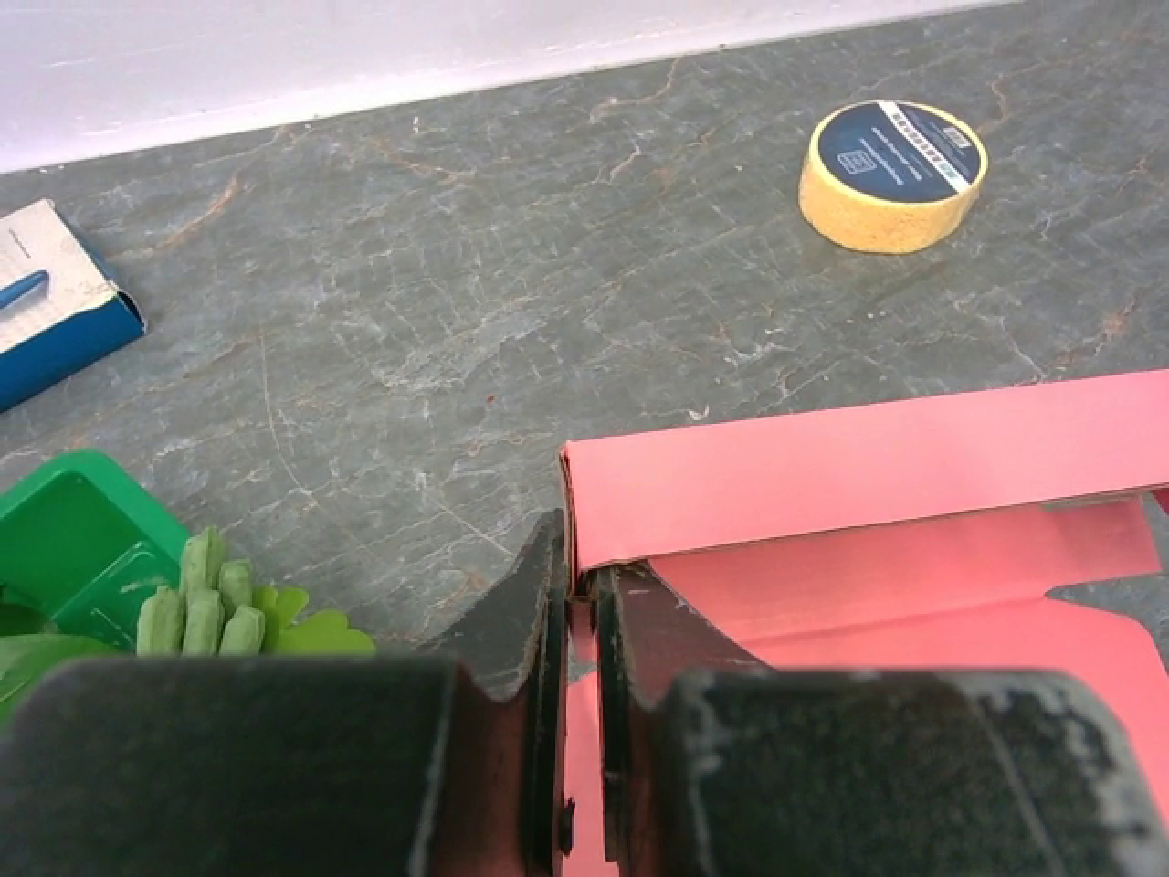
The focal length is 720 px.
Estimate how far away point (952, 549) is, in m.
0.183
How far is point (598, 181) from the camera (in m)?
0.479
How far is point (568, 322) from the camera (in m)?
0.412
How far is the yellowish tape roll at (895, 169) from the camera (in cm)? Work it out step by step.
Real size ≈ 9.8 cm
Edges: (808, 157), (975, 199)
Size in the image = √((975 - 808)² + (199 - 157)²) = 172 px
Distance = focal length × real size / size in the image = 720 × 9.8 / 172 = 41.0 cm
